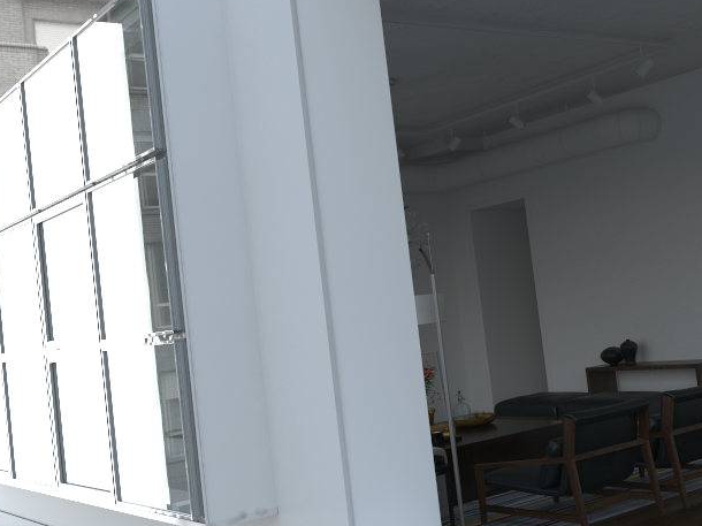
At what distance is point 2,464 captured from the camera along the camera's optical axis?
2381 cm

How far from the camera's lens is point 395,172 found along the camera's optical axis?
355 centimetres

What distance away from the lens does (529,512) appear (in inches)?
233

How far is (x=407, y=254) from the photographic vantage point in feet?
11.6

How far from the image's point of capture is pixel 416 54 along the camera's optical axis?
7.44m

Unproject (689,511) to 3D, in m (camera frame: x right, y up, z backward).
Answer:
(1.99, -1.46, -5.91)

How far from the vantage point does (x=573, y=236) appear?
34.1 feet

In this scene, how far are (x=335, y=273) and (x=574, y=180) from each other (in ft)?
24.3

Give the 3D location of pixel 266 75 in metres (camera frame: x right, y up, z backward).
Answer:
(-0.35, 0.79, -4.31)

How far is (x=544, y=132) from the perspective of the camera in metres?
10.2

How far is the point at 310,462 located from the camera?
421 cm

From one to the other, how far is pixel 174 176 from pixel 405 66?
3757 mm

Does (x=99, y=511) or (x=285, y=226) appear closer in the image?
(x=285, y=226)

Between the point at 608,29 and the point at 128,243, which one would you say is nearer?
the point at 608,29

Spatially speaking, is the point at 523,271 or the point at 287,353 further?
the point at 523,271

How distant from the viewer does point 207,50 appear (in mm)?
4518

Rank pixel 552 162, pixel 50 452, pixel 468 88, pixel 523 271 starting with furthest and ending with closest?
pixel 50 452
pixel 523 271
pixel 552 162
pixel 468 88

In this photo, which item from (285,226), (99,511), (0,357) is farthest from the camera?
(0,357)

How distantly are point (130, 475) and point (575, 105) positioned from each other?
1420cm

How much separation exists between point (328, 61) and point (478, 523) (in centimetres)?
379

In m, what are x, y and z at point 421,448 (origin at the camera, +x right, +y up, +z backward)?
(0.24, -0.63, -3.48)

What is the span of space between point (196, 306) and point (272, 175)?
0.64m

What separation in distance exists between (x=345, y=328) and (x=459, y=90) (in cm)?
580
